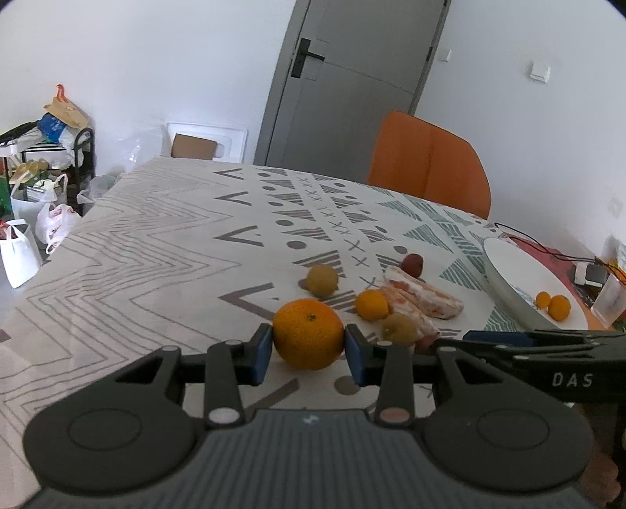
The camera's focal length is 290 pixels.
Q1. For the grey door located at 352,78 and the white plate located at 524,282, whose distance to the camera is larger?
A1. the grey door

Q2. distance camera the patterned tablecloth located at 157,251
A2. 21.7 centimeters

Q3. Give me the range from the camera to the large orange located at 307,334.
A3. 14.2 centimeters

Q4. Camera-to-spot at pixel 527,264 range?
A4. 37.4 centimeters

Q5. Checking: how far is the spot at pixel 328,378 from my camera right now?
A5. 17.1 centimeters

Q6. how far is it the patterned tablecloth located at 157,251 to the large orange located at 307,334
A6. 15.3 centimeters

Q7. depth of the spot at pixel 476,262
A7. 37.3 centimeters

